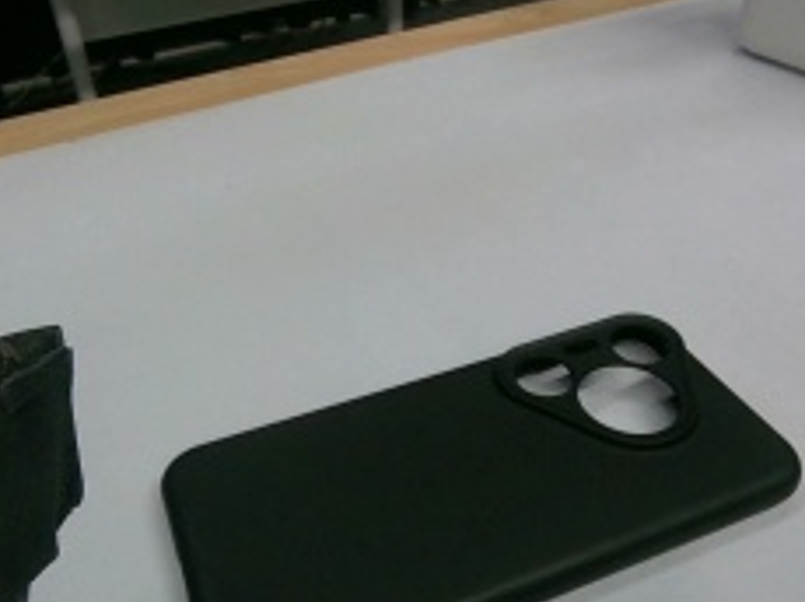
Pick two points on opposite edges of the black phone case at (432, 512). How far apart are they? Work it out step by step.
Real size ≈ 16.1 cm
Endpoints: (189, 594), (746, 408)
Size in pixels = √((746 - 189)² + (594 - 408)²) = 587 px
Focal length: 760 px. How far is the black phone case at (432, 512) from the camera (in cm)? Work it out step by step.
Distance from the camera = focal length · real size / size in pixels = 760 · 16.1 / 587 = 20.8 cm
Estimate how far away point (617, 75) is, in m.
0.437
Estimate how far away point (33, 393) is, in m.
0.079
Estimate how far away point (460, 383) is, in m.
0.229
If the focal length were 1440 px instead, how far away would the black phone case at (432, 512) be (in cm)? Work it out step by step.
Distance from the camera = focal length · real size / size in pixels = 1440 · 16.1 / 587 = 39.5 cm
